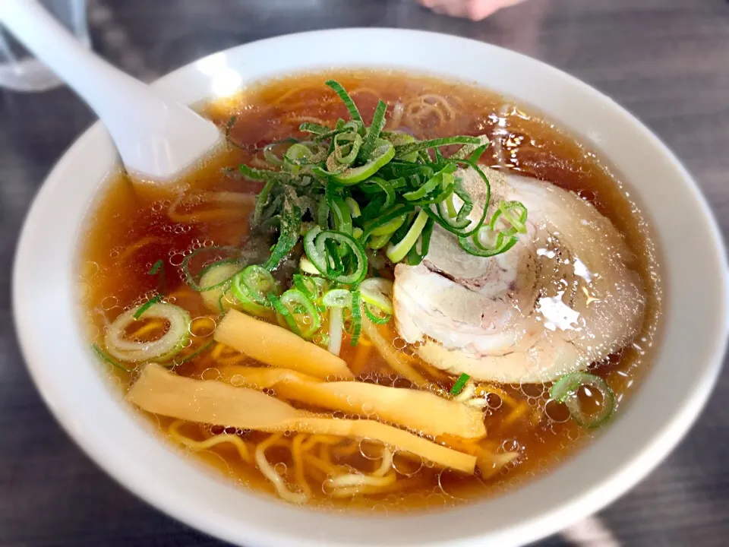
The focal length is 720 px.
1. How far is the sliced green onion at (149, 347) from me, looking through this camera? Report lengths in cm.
21 centimetres.
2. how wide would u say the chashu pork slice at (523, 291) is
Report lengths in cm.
7 centimetres.
